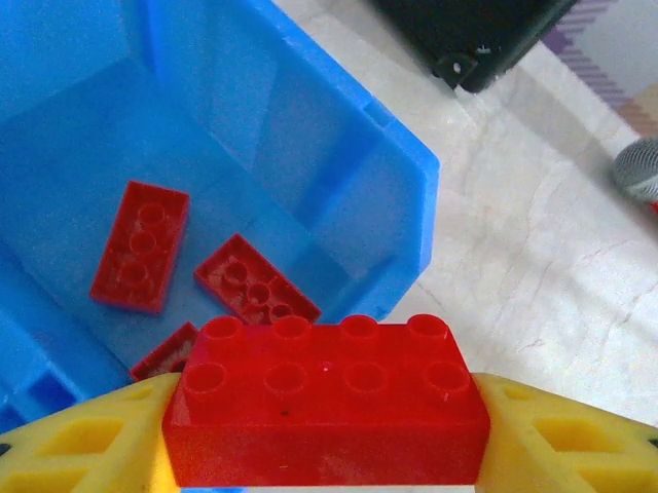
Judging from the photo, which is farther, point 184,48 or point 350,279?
point 350,279

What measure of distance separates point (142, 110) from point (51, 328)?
160 mm

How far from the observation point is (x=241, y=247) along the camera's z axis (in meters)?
0.217

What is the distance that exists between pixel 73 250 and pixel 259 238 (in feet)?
0.329

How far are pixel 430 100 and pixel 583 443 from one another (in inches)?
11.89

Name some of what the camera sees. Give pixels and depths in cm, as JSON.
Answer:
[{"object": "red brick", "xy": [324, 401], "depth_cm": 7.7}, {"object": "black case", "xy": [473, 31], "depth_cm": 28.0}]

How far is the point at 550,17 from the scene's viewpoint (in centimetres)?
25.5

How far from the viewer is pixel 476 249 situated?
29.2 centimetres

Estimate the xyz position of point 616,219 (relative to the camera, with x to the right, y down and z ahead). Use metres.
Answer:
(0.252, -0.025, 0.344)

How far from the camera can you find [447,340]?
0.306 feet

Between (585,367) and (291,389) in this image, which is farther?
(585,367)

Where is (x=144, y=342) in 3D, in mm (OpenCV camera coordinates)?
(-93, 49, 208)

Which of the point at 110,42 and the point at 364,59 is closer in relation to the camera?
the point at 110,42

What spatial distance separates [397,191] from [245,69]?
0.303ft

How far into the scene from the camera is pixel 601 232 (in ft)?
1.096

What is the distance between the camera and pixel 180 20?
198mm

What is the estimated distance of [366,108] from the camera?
6.29 inches

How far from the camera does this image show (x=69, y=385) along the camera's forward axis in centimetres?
10.3
